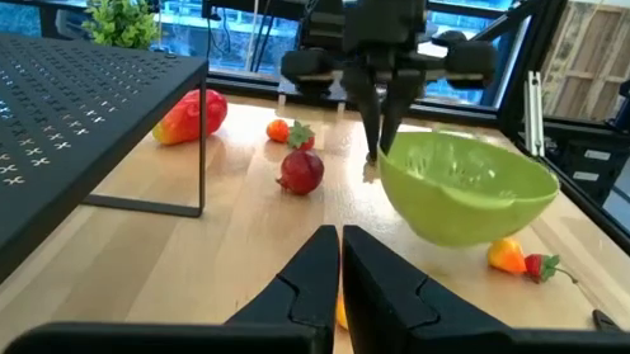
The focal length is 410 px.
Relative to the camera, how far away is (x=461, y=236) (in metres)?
0.335

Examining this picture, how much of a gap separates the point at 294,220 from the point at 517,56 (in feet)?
1.794

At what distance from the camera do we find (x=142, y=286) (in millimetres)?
311

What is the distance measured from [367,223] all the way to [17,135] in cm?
32.3

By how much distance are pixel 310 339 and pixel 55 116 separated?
0.214m

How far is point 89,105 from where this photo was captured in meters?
0.215

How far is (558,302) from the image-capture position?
364mm

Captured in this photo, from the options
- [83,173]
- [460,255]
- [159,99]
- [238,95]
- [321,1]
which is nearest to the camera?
[83,173]

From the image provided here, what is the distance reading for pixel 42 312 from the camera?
10.80 inches

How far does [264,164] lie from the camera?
52.0cm

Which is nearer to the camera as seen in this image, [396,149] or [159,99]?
[159,99]

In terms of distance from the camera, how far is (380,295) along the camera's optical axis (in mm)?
71

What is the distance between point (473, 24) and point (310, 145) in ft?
11.054

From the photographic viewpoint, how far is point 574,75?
10.727 feet

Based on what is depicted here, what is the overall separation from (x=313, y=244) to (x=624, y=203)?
3351 mm

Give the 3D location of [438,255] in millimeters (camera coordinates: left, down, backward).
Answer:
(-118, 76, -401)

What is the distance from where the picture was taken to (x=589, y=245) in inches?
17.94

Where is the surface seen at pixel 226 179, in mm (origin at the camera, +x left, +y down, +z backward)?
(102, 3, -471)

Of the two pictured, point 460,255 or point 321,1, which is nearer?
point 460,255

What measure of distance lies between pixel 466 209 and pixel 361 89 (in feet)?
0.450

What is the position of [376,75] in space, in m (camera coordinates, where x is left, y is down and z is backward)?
(-0.054, -0.090, -0.365)

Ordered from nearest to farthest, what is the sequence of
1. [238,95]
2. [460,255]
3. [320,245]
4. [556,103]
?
[320,245]
[460,255]
[238,95]
[556,103]

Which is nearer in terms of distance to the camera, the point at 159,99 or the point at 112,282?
the point at 159,99
